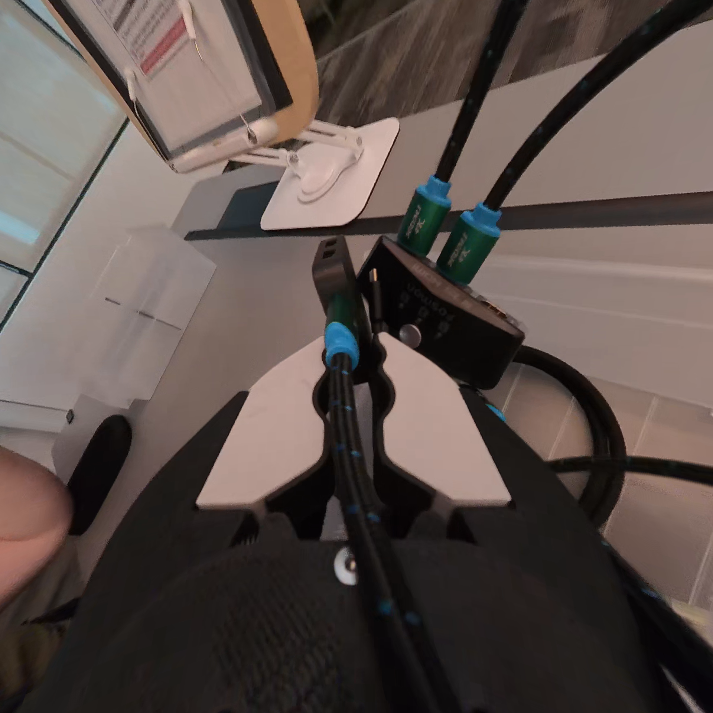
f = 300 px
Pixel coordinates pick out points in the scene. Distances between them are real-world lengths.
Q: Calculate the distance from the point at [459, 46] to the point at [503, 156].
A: 196.8 centimetres
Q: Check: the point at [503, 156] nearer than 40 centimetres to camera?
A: Yes
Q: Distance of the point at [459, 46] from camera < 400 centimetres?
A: Yes
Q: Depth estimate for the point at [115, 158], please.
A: 228.8 centimetres
